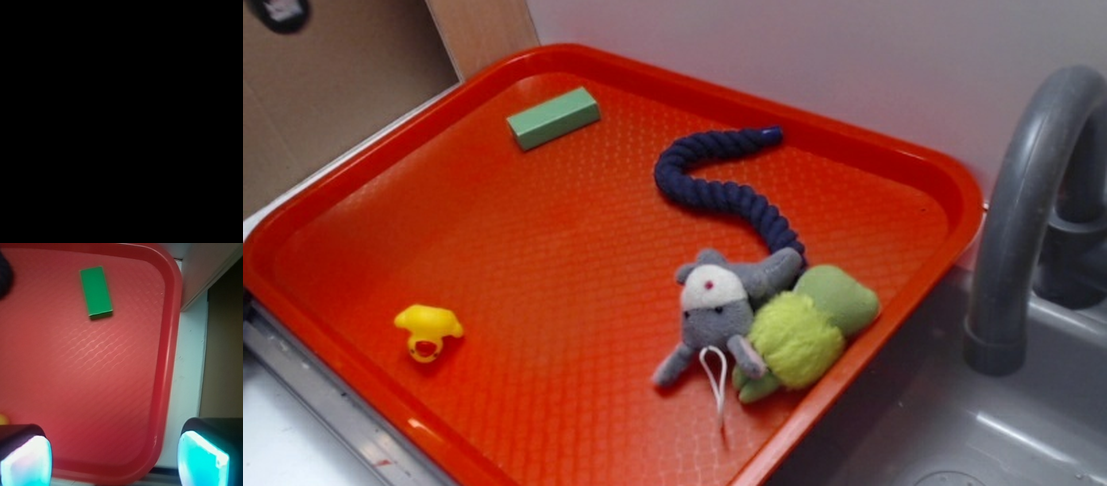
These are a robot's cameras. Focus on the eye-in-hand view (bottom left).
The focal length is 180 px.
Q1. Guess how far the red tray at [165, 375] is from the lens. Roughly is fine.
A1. 21 centimeters

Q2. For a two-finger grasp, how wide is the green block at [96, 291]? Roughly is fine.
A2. 3 centimeters

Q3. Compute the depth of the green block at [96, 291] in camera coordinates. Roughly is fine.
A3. 22 centimeters

